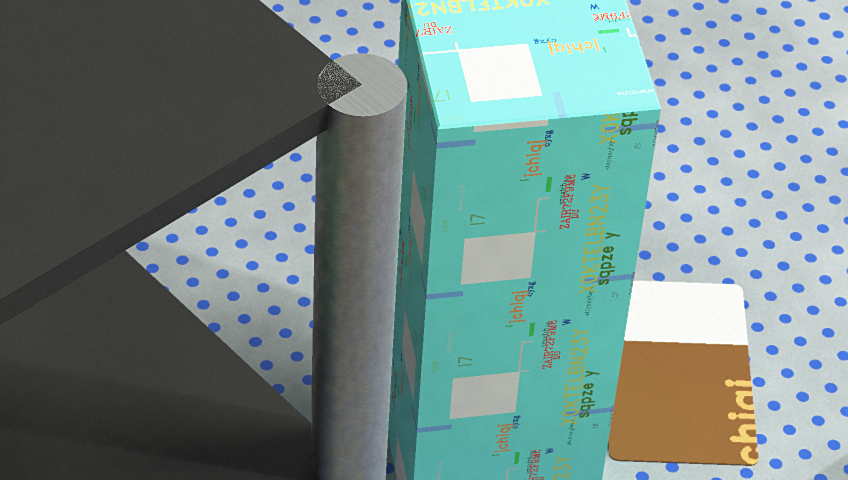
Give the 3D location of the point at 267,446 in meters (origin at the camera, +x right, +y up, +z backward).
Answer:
(-0.044, -0.058, -0.725)

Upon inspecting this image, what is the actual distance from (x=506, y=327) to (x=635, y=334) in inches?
6.14

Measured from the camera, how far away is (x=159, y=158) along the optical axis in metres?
0.596

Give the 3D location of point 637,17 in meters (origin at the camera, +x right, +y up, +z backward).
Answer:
(0.090, 0.094, -1.081)

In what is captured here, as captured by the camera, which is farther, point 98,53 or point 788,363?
point 788,363

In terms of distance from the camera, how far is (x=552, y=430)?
860mm

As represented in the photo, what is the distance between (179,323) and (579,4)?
6.11 inches

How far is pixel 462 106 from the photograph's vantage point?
0.748 metres

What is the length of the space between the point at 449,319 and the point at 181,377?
0.104 meters

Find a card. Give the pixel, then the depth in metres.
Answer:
[684, 378], 0.949 metres

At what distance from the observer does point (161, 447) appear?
2.373ft

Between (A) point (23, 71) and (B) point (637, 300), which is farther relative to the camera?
(B) point (637, 300)

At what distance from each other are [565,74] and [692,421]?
0.714 ft

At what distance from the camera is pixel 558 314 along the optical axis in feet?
2.674

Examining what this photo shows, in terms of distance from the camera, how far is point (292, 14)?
107.2 centimetres

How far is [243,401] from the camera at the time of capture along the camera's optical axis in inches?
28.96

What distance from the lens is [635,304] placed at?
3.189 ft

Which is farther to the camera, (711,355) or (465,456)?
(711,355)
